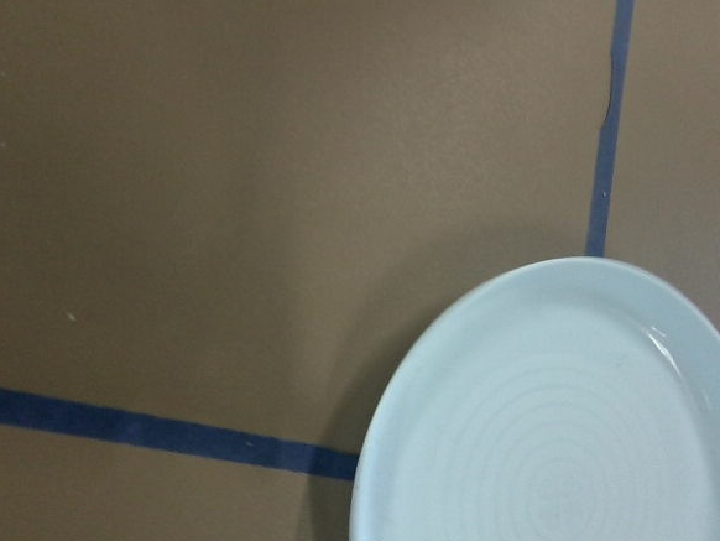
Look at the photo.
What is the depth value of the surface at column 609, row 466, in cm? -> 23.5 cm
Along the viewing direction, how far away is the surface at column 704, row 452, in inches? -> 9.8 in
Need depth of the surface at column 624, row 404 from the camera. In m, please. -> 0.240 m
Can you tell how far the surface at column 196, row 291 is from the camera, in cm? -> 18.8 cm
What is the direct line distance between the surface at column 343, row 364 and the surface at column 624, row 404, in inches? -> 4.9 in
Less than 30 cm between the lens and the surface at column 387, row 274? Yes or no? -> yes
